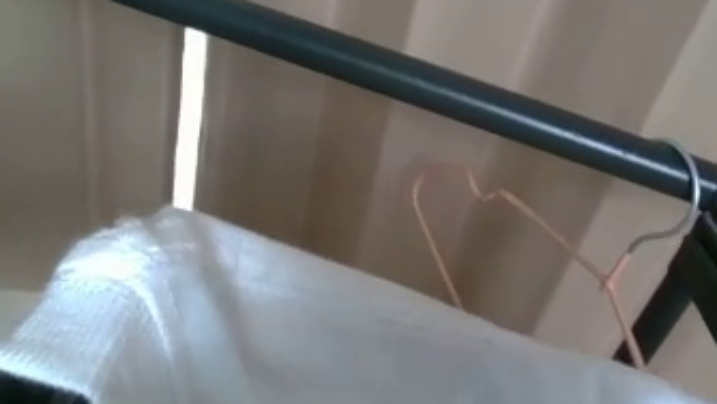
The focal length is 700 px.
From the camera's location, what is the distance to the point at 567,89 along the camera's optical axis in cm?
57.5

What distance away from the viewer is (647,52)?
0.539 m

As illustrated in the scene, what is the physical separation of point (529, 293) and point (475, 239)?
9.0cm

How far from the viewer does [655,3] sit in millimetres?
515

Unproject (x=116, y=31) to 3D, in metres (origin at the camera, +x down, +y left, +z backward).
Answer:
(-0.147, 0.209, -0.626)

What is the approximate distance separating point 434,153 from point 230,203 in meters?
0.221

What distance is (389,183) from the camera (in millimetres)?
677

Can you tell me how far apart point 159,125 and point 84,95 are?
0.236 ft

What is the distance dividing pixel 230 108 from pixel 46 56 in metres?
0.170

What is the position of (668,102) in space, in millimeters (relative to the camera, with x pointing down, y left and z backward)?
(-80, -249, -558)

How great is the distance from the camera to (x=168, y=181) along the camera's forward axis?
0.727m

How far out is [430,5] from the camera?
22.01 inches

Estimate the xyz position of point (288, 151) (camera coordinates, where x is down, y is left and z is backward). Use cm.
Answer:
(-4.7, 6.6, -67.7)

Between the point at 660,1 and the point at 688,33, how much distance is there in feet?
0.113

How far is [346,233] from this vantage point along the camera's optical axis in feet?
2.380

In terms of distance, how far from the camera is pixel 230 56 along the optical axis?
0.626 m

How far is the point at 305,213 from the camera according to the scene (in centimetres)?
71.7
